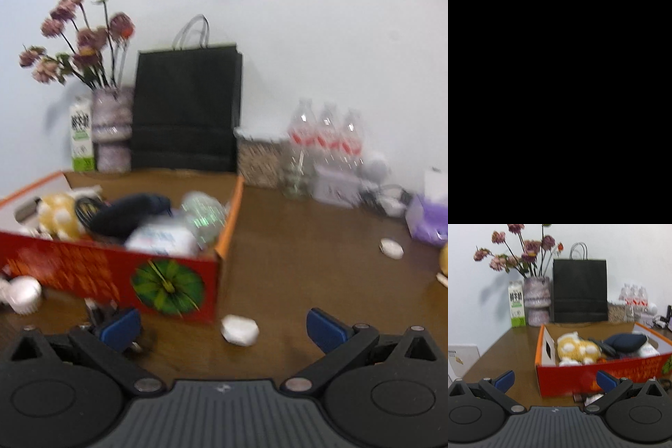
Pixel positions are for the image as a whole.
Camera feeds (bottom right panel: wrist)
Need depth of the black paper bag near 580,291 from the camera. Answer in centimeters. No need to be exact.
57
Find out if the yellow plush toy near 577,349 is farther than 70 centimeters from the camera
no
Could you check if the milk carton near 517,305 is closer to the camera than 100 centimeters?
yes
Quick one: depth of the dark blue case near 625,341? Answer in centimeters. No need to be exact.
27
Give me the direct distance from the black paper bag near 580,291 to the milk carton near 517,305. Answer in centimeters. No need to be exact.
31
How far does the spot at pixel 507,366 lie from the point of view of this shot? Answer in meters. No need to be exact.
0.30
